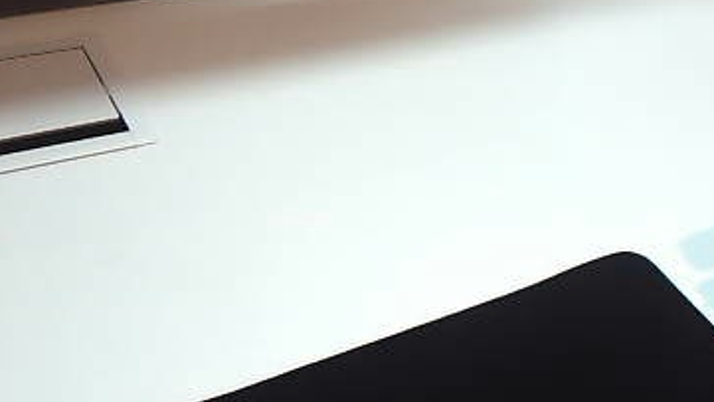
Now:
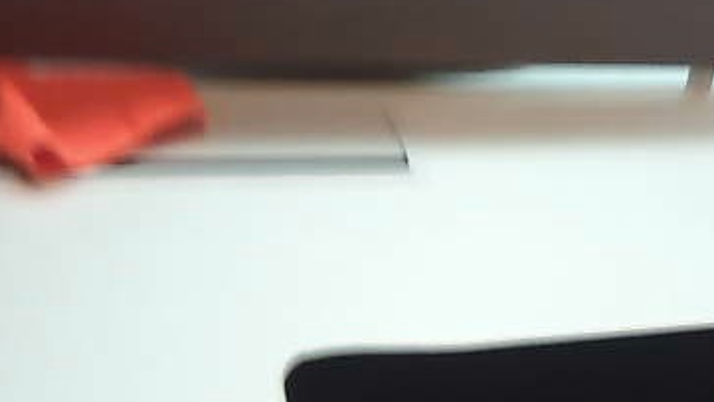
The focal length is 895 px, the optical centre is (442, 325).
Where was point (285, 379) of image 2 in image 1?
out of view
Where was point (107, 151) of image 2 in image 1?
out of view
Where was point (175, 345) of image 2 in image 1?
out of view
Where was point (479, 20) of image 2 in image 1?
out of view
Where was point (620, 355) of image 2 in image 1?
[409, 355]
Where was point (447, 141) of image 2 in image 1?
[172, 82]
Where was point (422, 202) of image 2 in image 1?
[151, 181]
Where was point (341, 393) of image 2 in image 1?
out of view
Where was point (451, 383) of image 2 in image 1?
out of view
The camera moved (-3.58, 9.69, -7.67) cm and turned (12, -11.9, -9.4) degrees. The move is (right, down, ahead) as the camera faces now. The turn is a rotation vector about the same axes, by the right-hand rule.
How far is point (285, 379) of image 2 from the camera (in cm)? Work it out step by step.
Match in image 1: out of view, so can't triangulate
Depth by eye ≈ 46.6 cm
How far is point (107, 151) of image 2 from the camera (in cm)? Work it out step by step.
Match in image 1: out of view, so can't triangulate
Depth by eye ≈ 60.2 cm
